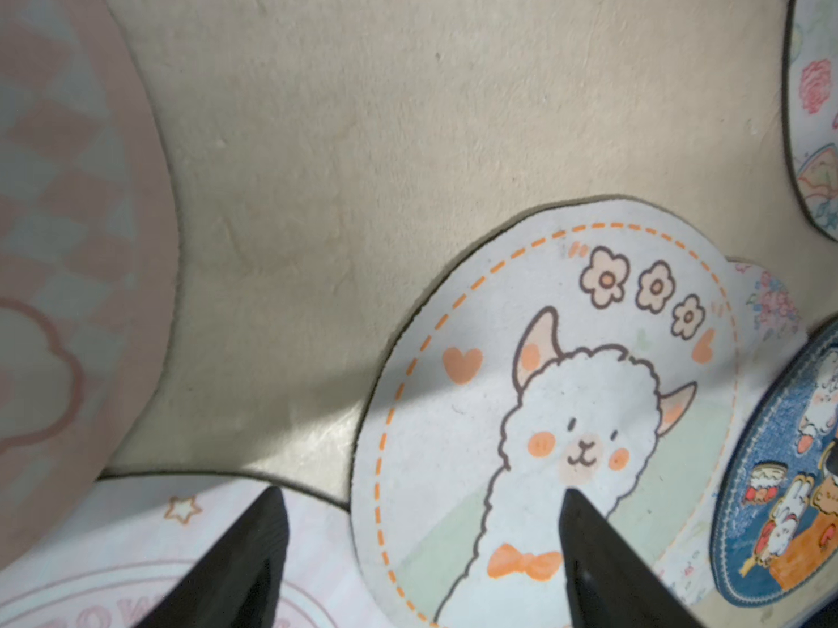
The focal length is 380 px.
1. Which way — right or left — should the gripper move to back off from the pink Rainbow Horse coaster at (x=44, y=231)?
Right.
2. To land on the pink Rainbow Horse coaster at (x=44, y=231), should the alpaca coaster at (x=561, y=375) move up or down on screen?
Up.
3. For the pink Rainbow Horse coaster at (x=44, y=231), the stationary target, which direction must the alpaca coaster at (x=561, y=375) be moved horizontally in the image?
Left.
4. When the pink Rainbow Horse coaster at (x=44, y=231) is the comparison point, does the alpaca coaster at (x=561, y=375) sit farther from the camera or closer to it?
Farther.
